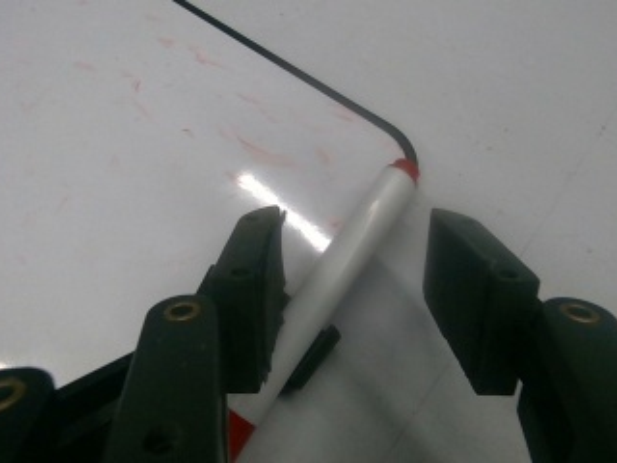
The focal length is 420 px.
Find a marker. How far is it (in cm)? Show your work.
Pixel: (375, 217)
Edge pixels: (295, 293), (331, 316)
Size in the image = sqrt((331 - 295)^2 + (316 - 293)^2) = 43 px
Real size ≈ 1.1 cm
Distance = focal length * real size / size in the image = 420 * 1.1 / 43 = 10.7 cm
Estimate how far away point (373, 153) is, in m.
0.136
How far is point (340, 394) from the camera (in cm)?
10.2
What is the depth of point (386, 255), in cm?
12.1
